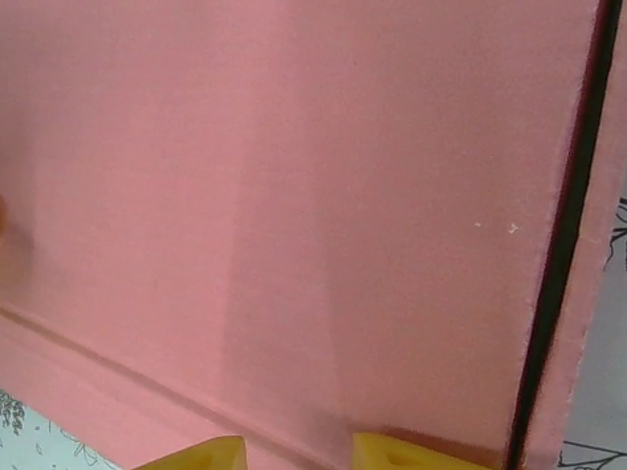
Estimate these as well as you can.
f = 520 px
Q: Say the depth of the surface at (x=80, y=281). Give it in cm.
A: Around 14.5 centimeters
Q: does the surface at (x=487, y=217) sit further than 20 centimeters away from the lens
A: No
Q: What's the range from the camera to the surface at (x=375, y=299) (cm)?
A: Around 9.6 centimeters
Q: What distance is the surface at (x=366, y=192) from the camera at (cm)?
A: Around 9.7 centimeters
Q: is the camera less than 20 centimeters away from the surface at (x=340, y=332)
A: Yes
